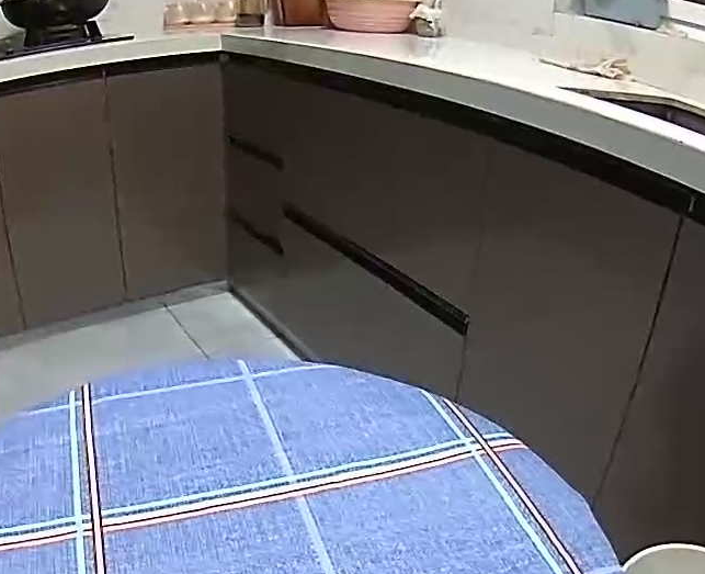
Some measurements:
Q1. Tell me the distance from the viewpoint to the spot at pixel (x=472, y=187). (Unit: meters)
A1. Approximately 1.05 m.

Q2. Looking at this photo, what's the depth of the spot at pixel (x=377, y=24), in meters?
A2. Its depth is about 1.78 m.

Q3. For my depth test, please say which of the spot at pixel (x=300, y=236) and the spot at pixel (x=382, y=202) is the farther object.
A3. The spot at pixel (x=300, y=236).

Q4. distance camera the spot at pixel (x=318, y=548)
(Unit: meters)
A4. Looks like 0.45 m.

